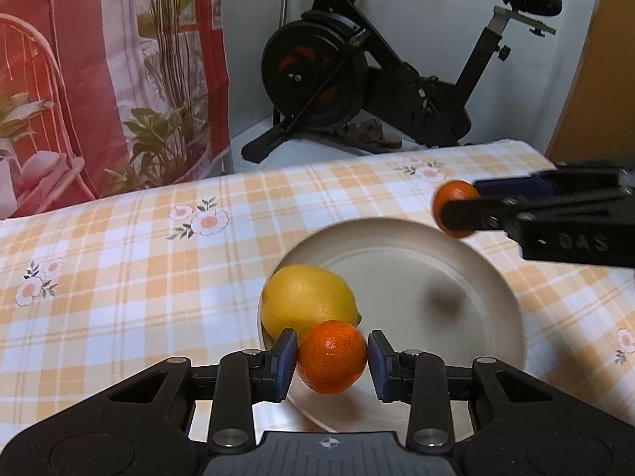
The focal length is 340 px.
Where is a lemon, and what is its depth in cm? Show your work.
Pixel: (304, 296)
Opposite edges: (260, 312), (349, 288)
Span in pixels = √((349 − 260)² + (312 − 288)²) = 92 px
True span ≈ 5.8 cm
Depth = focal length × true span / span in pixels = 340 × 5.8 / 92 = 21.4 cm
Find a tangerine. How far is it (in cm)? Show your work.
Pixel: (334, 351)
Opposite edges: (332, 320), (332, 394)
Span in pixels = 394 − 320 = 74 px
True span ≈ 3.4 cm
Depth = focal length × true span / span in pixels = 340 × 3.4 / 74 = 15.6 cm
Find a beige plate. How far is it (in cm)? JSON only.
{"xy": [422, 288], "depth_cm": 27.4}
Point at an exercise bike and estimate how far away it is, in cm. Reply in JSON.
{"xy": [319, 80], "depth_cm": 116.1}
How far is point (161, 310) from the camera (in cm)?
25.0
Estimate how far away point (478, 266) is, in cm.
27.2
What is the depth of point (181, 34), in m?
0.599
